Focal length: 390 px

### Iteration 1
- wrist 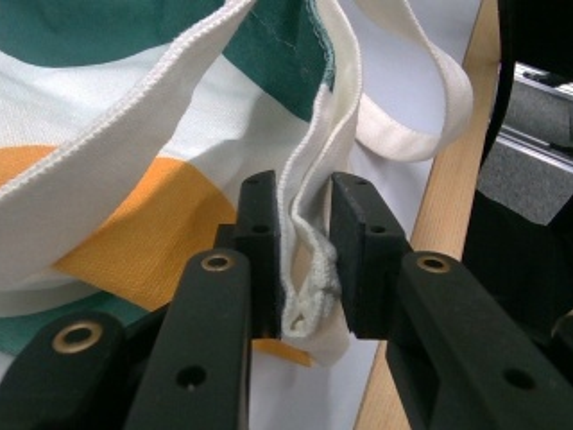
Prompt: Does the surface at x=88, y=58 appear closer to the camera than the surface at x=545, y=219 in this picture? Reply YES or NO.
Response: YES

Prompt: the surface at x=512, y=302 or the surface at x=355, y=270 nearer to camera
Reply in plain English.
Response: Between the surface at x=355, y=270 and the surface at x=512, y=302, the nearer to the camera turns out to be the surface at x=355, y=270.

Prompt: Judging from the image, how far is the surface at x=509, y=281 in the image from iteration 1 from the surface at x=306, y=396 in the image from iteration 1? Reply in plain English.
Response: From the surface at x=509, y=281 in the image from iteration 1 to the surface at x=306, y=396 in the image from iteration 1 it is 9 inches.


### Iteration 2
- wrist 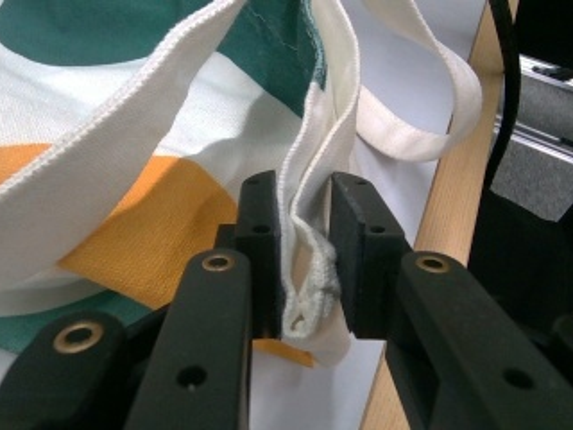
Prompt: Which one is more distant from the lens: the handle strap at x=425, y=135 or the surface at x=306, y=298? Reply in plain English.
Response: For the handle strap at x=425, y=135 versus the surface at x=306, y=298, the deeper object is the handle strap at x=425, y=135.

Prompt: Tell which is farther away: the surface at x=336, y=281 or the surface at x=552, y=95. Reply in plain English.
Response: As for the surface at x=336, y=281 and the surface at x=552, y=95, the farther away is the surface at x=552, y=95.


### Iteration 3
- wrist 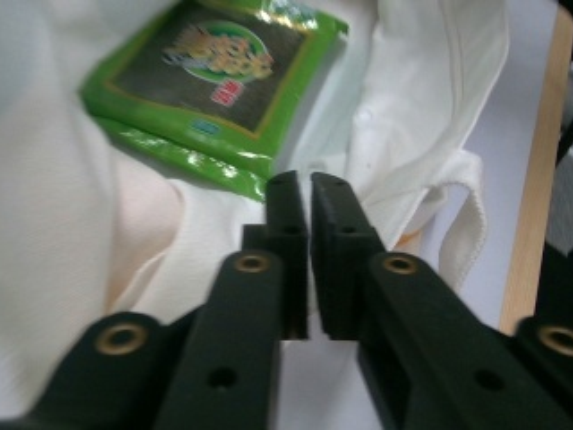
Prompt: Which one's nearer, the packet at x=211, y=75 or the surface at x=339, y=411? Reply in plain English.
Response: Checking the packet at x=211, y=75 against the surface at x=339, y=411, the one with less depth is the surface at x=339, y=411.

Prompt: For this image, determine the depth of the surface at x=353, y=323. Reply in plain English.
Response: The surface at x=353, y=323 lies at roughly 3 inches from the camera.

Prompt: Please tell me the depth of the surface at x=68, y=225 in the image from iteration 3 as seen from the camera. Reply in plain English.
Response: The camera is separated from the surface at x=68, y=225 in the image from iteration 3 by 4 inches.

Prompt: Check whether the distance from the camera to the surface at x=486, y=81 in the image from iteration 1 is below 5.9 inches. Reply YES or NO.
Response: NO

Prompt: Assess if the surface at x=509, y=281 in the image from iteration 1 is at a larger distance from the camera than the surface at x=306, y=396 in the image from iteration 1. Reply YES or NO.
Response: YES

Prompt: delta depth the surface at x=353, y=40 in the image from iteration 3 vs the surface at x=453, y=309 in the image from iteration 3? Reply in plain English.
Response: The distance from the camera to the surface at x=353, y=40 in the image from iteration 3 exceeds that to the surface at x=453, y=309 in the image from iteration 3 by 8 inches.

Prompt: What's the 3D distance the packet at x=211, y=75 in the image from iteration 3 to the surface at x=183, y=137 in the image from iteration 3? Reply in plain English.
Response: Measured in 3D, the distance from the packet at x=211, y=75 in the image from iteration 3 to the surface at x=183, y=137 in the image from iteration 3 is 2 inches.

